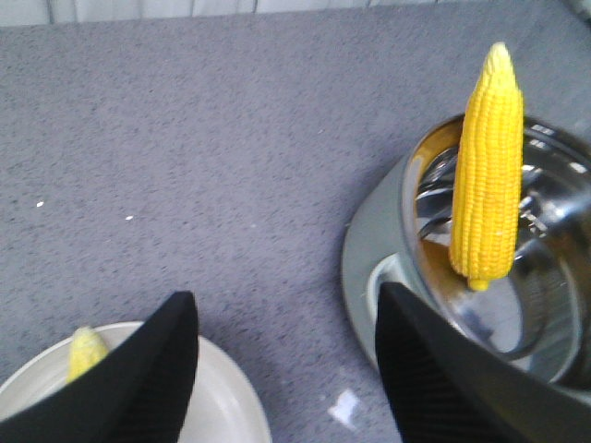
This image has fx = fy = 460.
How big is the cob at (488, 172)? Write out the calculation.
Real size: about 20.7 cm
Edges: (479, 290), (499, 43)
Size in the image = sqrt((499 - 479)^2 + (290 - 43)^2) = 248 px
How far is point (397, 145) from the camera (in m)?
0.537
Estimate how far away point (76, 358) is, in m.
0.301
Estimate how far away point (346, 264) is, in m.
0.386
